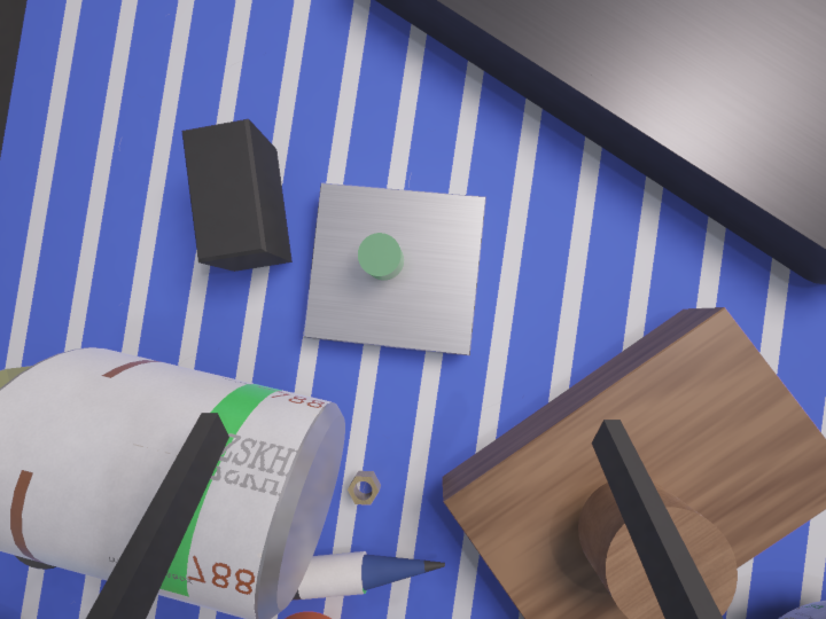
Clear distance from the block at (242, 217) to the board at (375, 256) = 13 millimeters
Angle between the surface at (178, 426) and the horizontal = 48°
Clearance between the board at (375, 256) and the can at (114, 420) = 25 millimeters
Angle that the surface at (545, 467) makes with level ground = 0°
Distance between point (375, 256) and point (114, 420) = 105 millimeters
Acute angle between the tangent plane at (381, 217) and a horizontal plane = 0°
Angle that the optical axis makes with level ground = 86°
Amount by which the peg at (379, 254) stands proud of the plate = 16 millimeters
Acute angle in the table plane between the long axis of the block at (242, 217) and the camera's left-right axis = 82°
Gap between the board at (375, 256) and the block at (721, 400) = 41 millimeters
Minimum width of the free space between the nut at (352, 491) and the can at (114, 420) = 6 millimeters
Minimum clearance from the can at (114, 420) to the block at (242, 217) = 44 millimeters
